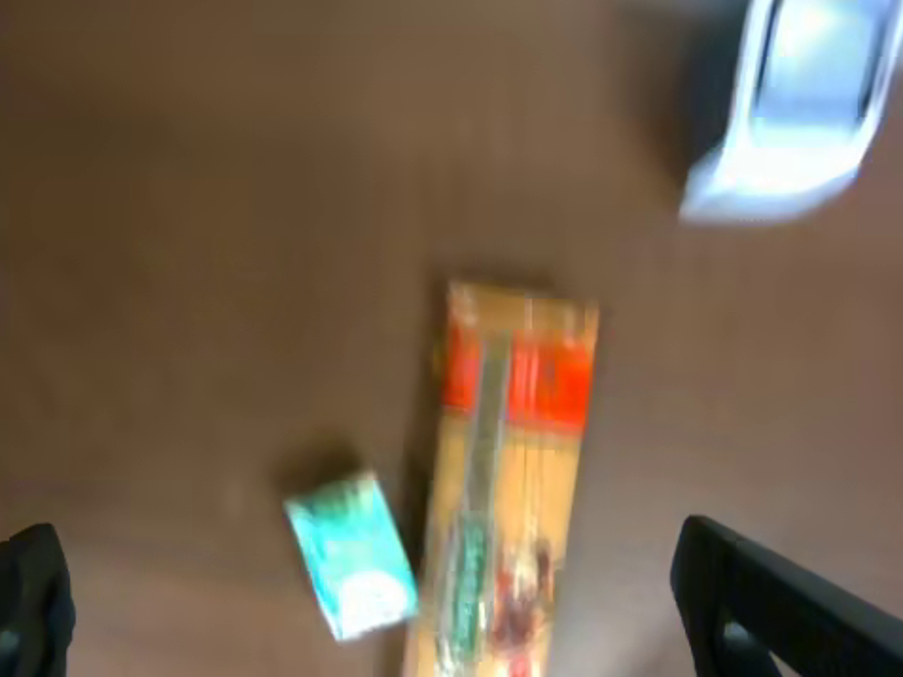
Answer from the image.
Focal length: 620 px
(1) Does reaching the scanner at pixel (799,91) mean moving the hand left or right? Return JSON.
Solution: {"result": "right"}
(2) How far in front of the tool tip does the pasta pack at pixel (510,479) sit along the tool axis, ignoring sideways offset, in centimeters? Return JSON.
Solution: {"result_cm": 19.5}
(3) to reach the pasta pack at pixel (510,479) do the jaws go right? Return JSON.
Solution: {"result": true}
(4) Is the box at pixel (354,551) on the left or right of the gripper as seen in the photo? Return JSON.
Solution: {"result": "left"}
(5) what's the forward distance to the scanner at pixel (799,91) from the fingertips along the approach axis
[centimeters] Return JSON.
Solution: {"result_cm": 28.6}
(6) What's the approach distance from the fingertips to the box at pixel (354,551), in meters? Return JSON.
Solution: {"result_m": 0.174}
